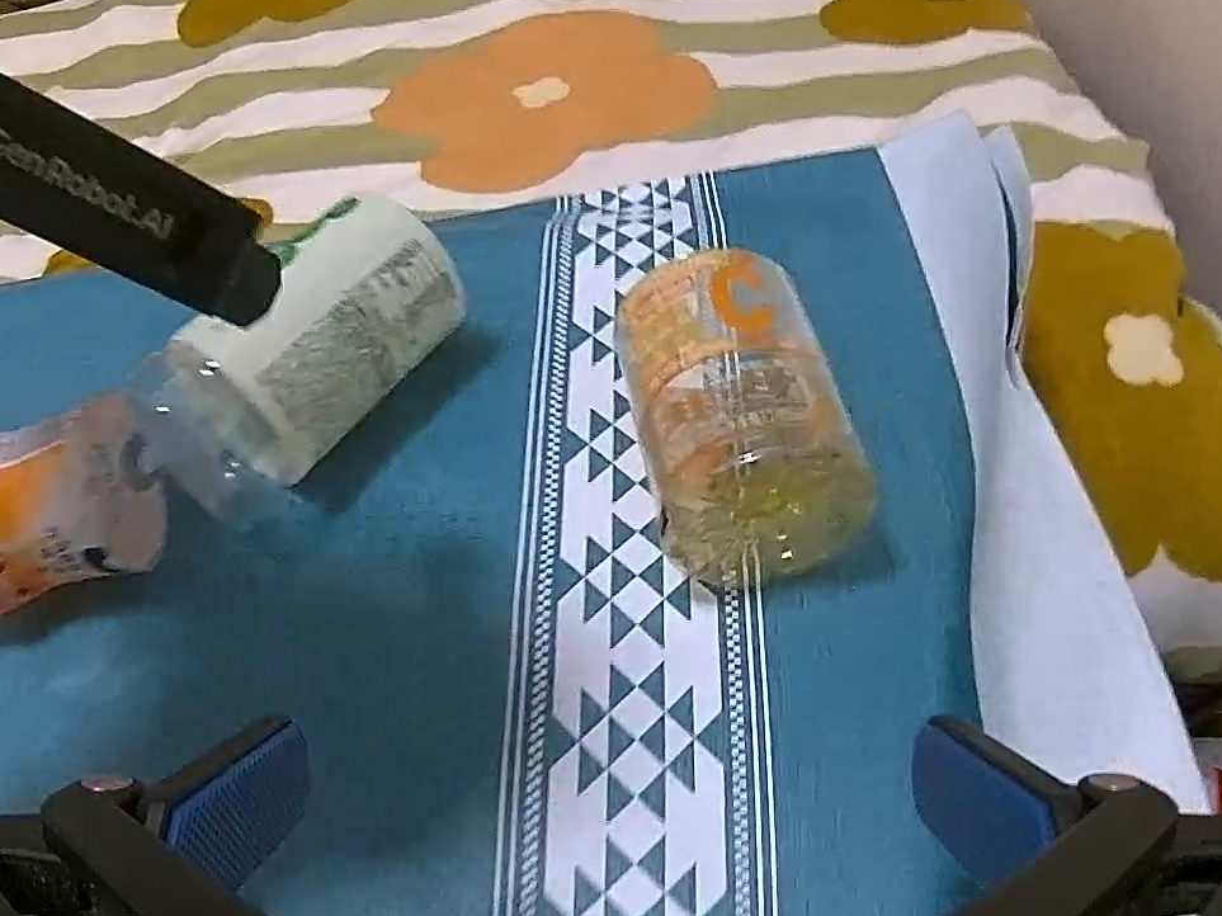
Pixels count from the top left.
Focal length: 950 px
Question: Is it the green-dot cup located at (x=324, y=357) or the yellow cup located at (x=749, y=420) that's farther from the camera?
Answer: The green-dot cup.

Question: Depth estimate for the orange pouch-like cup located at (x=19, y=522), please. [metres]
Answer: 0.244 metres.

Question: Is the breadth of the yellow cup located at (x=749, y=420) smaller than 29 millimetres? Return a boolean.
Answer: False

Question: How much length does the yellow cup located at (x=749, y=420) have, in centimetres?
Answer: 9.5 centimetres.

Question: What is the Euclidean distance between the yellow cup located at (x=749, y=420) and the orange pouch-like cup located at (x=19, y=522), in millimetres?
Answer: 212 millimetres.

